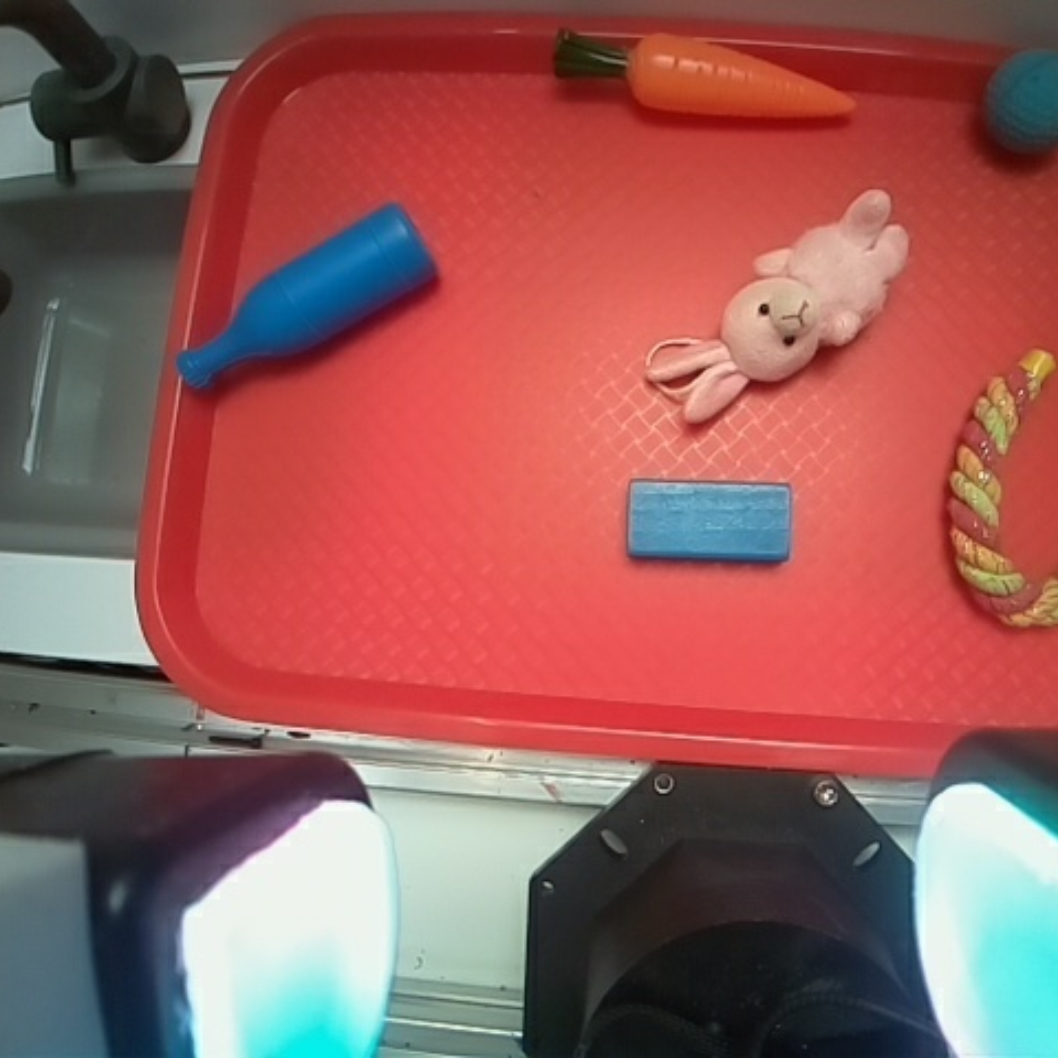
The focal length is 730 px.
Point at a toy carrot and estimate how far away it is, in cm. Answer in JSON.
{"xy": [717, 76], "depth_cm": 29.3}
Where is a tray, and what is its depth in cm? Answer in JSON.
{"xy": [618, 715], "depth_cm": 28.6}
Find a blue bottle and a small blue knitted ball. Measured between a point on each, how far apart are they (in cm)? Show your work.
Blue bottle: pixel (307, 296), depth ~ 27.8 cm
Small blue knitted ball: pixel (1039, 100), depth ~ 27.7 cm
Difference across the image ~ 30.3 cm
Depth difference = 27.8 - 27.7 = 0.1 cm
Total distance = sqrt(difference across the image**2 + depth difference**2) = sqrt(30.3**2 + 0.1**2) = 30.3 cm
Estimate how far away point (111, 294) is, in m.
0.327
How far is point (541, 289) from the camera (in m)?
0.307
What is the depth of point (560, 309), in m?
0.306
